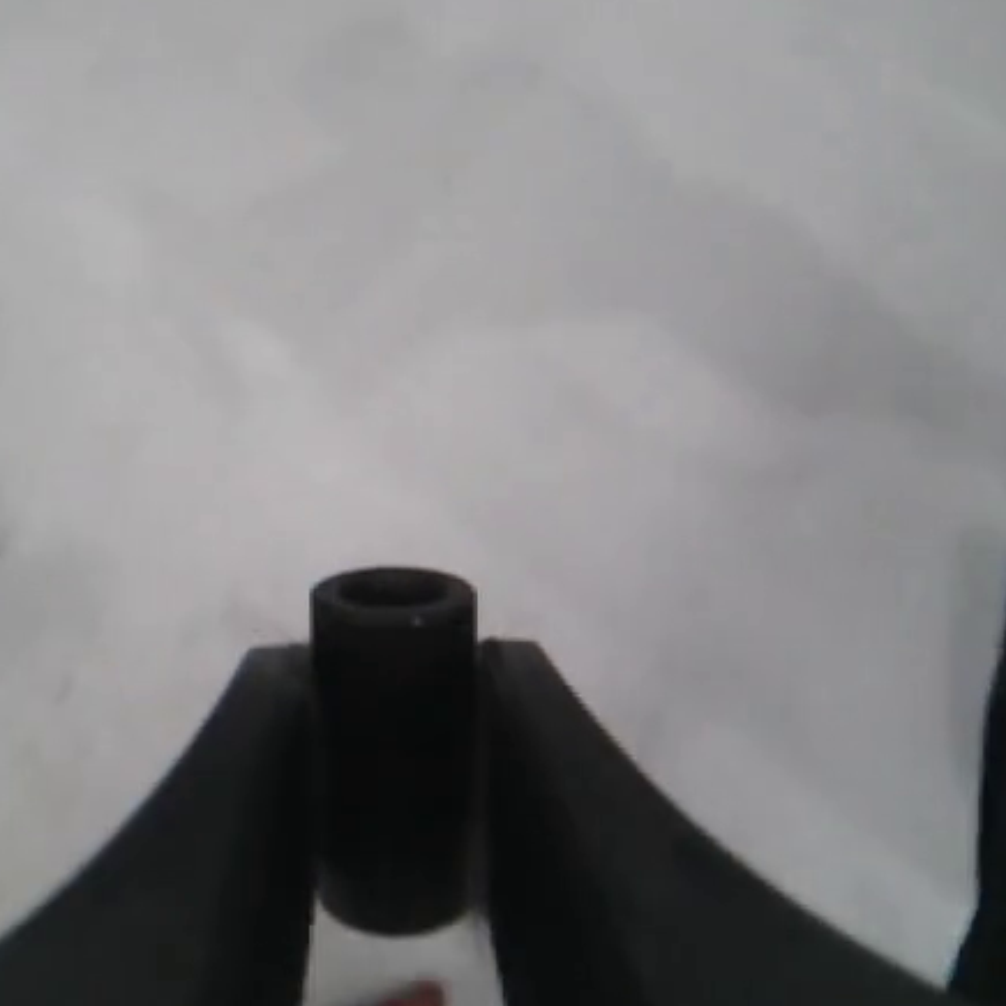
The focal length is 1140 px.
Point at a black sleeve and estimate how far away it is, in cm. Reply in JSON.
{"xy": [393, 764], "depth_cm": 10.6}
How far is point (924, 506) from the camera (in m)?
0.50
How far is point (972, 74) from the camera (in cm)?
59.8
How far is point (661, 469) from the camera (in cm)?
46.4
